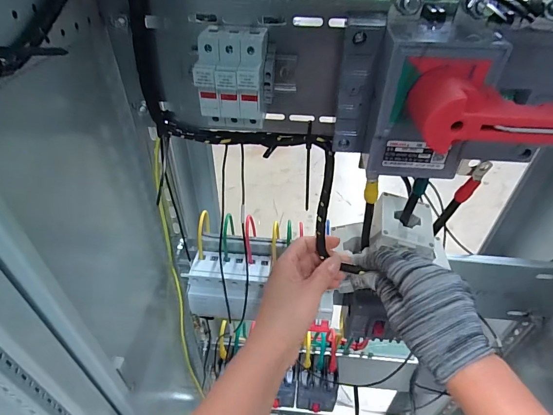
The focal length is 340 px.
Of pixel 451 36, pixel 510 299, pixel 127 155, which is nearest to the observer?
pixel 451 36

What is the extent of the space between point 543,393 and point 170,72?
2.268ft

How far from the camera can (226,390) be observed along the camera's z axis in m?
0.300

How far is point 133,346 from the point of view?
0.439 m

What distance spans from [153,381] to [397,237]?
439 mm

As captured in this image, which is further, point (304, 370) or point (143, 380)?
point (304, 370)

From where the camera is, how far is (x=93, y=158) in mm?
399

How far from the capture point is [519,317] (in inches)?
20.85

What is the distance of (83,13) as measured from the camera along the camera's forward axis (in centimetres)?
28.9

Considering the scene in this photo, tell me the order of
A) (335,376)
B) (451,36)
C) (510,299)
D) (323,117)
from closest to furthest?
(451,36) → (323,117) → (510,299) → (335,376)

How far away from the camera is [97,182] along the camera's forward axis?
41.3 centimetres

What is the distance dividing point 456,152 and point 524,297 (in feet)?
1.281

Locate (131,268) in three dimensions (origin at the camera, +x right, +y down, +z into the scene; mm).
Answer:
(-201, 84, 477)

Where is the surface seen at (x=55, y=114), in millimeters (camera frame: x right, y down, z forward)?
(-214, -91, 334)

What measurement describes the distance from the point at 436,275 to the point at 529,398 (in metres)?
0.116

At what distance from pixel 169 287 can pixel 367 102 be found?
0.437 metres

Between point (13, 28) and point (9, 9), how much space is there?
11mm

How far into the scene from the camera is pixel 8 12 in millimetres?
217

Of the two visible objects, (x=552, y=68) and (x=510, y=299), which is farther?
(x=510, y=299)

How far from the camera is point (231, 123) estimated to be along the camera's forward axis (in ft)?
1.065

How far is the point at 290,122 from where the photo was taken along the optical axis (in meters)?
0.363

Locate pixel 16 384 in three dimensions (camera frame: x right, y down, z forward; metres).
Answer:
(-0.215, 0.146, 0.284)

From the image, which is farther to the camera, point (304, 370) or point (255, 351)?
point (304, 370)
